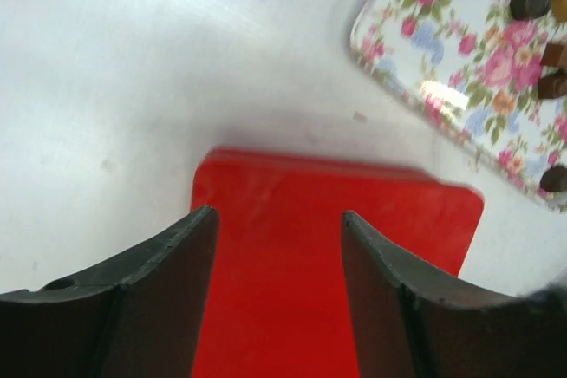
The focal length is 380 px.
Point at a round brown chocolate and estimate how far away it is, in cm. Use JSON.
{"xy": [558, 179], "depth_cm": 35.6}
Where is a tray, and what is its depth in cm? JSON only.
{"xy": [441, 44], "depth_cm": 29.1}
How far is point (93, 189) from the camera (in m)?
0.272
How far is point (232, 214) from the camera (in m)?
0.230
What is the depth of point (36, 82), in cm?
24.2
